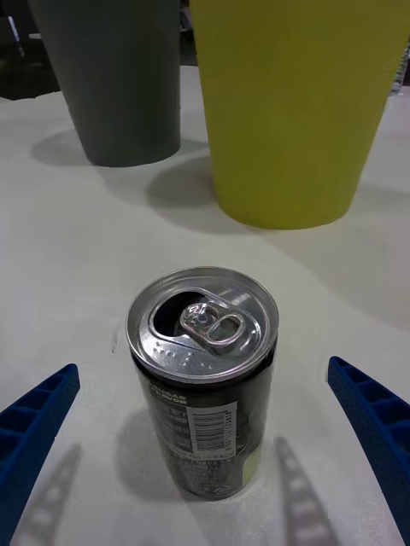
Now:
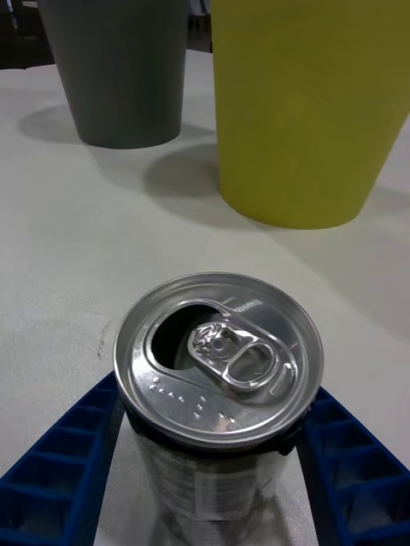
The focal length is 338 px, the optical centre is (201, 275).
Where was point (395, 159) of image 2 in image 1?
[383, 157]
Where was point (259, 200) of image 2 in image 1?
[251, 206]
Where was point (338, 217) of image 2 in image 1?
[325, 217]
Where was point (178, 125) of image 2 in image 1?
[177, 141]
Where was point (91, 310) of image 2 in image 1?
[105, 312]
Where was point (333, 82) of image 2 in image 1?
[304, 99]
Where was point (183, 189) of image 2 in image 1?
[183, 201]
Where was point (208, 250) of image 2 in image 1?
[207, 254]
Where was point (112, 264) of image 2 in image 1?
[121, 272]
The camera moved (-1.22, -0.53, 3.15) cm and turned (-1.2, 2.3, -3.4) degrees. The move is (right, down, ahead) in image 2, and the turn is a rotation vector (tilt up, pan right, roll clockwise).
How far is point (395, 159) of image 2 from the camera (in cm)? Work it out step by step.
Match in image 1: (383, 157)
Lens distortion: small
Corrected for the turn = (383, 157) rotated by (1.2, -2.3, 3.4) degrees = (374, 162)
Parallax in x = 374 - 395 = -21 px
Pixels from centre = 374 - 201 = 173 px
Depth = (focal length × move right - pixels from centre × move ahead) / parallax = (338 × (-1.22) - 173 × 3.15) / (-21) = (-412.36 - 544.95) / (-21) = -957.31 / (-21) = 45.6 cm
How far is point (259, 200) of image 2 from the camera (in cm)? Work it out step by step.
Match in image 1: (251, 206)
Lens distortion: small
Corrected for the turn = (251, 206) rotated by (1.2, -2.3, 3.4) degrees = (242, 202)
Parallax in x = 242 - 259 = -17 px
Pixels from centre = 242 - 201 = 41 px
Depth = (focal length × move right - pixels from centre × move ahead) / parallax = (338 × (-1.22) - 41 × 3.15) / (-17) = (-412.36 - 129.15) / (-17) = -541.51 / (-17) = 31.9 cm
